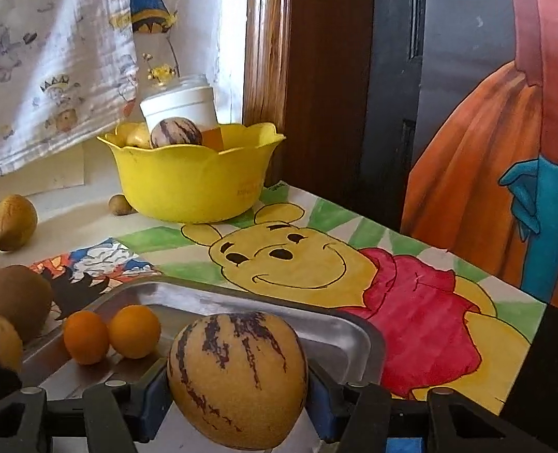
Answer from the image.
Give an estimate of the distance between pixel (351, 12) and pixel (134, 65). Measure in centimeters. 35.6 cm
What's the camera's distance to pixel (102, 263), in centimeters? 33.5 cm
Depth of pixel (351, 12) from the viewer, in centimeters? 55.9 cm
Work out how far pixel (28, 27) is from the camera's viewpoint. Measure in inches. 13.4 in
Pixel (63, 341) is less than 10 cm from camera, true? no
